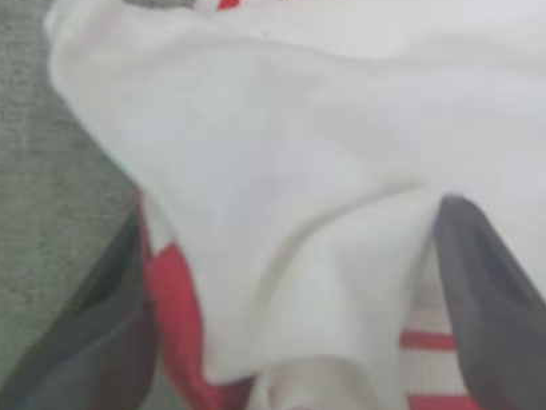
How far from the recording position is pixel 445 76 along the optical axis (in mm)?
125

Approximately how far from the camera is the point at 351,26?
0.416 ft

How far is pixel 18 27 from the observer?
12.2cm

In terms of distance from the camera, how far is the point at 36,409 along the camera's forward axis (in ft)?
0.231

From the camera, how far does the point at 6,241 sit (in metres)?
0.121

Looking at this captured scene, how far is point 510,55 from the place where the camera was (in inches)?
5.19
